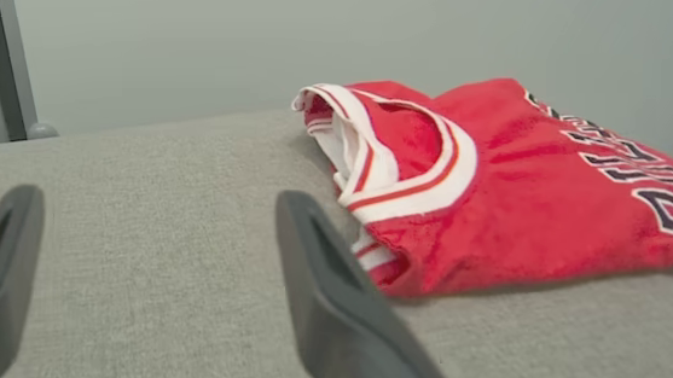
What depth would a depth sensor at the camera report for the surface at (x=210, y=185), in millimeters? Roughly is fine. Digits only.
346
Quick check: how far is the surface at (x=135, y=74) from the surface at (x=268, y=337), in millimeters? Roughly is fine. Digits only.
545
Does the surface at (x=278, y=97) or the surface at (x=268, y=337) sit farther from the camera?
surface at (x=278, y=97)
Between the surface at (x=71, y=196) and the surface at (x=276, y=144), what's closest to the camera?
surface at (x=71, y=196)
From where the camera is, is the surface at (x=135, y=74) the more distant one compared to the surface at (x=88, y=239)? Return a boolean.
true
